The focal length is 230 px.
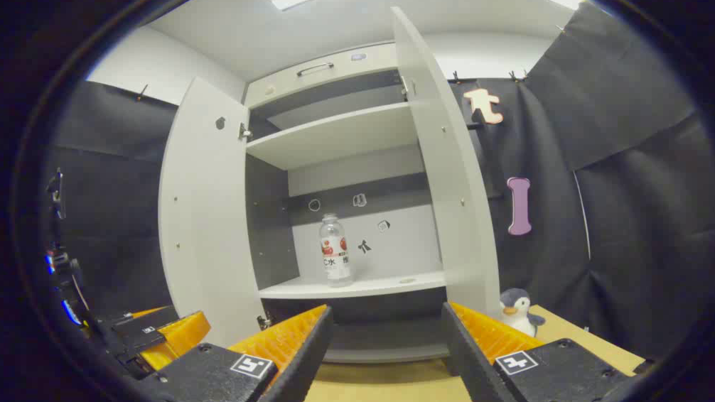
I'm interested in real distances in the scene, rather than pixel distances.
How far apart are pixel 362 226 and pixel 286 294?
1.143 ft

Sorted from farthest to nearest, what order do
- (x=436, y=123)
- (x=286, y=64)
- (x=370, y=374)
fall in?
(x=286, y=64)
(x=370, y=374)
(x=436, y=123)

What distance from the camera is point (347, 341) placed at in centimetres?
57.3

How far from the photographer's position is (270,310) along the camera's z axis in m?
0.54

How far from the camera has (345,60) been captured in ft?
1.78

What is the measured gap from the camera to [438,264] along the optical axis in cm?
65.9

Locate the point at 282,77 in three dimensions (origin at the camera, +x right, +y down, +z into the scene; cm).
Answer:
(-23.9, -43.2, 58.0)

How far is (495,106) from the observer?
90.1cm

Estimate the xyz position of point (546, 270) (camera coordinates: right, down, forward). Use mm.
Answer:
(863, 347, 733)

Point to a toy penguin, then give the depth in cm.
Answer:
(519,310), 37.7 cm

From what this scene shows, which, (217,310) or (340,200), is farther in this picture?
(340,200)

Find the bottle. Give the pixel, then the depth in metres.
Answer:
(335, 249), 0.531 metres

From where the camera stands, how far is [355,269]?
0.72 m

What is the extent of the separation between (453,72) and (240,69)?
1.14m

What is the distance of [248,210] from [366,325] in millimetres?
580

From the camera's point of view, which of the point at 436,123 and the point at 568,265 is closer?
the point at 436,123

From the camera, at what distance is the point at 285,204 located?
30.53 inches

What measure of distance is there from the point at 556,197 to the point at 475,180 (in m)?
0.97

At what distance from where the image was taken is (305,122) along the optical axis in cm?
75.1
